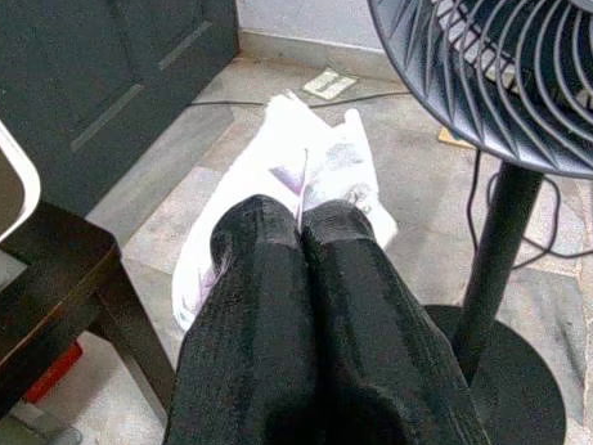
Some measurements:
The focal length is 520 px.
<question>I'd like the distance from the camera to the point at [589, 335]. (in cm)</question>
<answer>83.7 cm from the camera.</answer>
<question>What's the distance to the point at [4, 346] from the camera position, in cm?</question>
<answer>I'd estimate 40.3 cm.</answer>
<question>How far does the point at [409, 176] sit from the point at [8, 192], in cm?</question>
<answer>About 83.3 cm, straight-line.</answer>
